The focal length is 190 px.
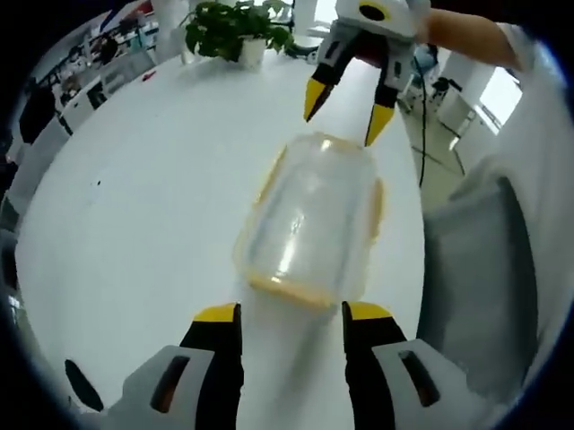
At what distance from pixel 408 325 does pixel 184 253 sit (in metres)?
0.297

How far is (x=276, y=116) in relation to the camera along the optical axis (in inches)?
13.52

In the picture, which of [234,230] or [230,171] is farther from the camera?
[230,171]

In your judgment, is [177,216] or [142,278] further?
[177,216]

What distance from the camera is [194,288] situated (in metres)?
0.182

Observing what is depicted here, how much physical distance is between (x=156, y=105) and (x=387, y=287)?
651 mm

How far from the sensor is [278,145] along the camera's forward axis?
0.984 feet

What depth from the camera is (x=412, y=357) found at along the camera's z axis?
1.77 inches

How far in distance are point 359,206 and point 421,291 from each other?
0.158m

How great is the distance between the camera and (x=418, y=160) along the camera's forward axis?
1.658 metres

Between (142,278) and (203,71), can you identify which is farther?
(203,71)

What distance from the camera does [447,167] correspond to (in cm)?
174.9

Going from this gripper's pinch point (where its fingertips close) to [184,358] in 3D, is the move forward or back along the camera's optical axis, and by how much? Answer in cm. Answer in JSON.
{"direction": "back", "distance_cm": 7.7}

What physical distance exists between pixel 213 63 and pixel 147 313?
0.830 metres

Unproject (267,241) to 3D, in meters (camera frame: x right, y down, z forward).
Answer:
(-0.028, 0.030, 0.221)

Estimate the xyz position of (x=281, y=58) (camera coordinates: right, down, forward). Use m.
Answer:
(-0.043, -0.639, 0.578)

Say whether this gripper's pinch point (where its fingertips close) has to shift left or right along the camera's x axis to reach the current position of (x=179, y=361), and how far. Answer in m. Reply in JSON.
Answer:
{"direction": "left", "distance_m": 0.038}

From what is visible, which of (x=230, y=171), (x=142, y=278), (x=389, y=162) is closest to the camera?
(x=142, y=278)

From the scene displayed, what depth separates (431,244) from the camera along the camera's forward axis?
0.823ft

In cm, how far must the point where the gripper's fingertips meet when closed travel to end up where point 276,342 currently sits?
9.3

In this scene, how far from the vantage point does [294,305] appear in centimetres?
18.8

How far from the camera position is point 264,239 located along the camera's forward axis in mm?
221

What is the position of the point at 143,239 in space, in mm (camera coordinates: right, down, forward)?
(-200, 32, 197)

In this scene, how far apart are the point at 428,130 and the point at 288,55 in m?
2.632

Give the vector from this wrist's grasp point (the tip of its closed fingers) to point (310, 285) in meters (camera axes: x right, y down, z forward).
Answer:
(0.024, 0.027, 0.077)

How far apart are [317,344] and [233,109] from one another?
0.431m

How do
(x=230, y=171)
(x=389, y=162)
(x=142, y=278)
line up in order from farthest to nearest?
(x=389, y=162) → (x=230, y=171) → (x=142, y=278)
